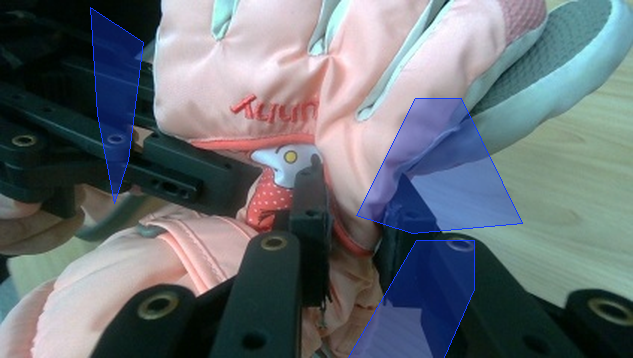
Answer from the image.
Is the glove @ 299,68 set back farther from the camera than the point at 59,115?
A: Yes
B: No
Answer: B
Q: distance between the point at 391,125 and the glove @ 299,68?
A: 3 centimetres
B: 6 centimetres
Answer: A
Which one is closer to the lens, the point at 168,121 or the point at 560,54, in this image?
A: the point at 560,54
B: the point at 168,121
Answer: A
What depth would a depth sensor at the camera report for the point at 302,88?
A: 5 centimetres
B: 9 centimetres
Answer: B
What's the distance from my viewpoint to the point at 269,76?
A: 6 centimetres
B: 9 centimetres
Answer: B
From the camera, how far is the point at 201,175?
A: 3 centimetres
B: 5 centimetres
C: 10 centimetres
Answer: C
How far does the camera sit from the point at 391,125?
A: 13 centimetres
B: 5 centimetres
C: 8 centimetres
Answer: C
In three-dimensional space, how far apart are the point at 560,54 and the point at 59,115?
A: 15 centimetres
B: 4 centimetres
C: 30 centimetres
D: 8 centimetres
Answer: A
